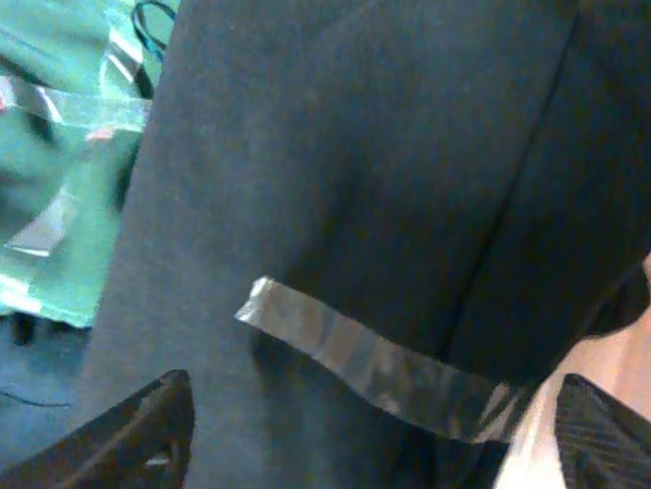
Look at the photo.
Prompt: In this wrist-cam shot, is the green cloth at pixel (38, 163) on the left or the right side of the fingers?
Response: Left.

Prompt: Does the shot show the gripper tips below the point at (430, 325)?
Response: Yes.

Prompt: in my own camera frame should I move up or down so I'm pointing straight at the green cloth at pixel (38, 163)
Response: Up.

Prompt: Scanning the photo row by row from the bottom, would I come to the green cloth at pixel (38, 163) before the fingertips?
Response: No.

